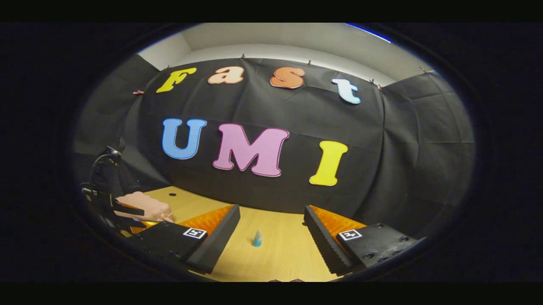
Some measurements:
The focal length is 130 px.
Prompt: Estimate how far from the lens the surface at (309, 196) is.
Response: Approximately 73.1 centimetres

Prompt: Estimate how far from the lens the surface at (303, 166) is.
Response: Approximately 69.7 centimetres

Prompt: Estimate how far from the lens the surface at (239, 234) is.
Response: Approximately 49.1 centimetres

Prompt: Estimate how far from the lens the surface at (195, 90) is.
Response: Approximately 57.6 centimetres

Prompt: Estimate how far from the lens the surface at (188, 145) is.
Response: Approximately 65.2 centimetres

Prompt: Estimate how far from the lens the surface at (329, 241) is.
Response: Approximately 6.6 centimetres

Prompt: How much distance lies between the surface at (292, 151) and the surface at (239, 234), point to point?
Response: Approximately 55.2 centimetres

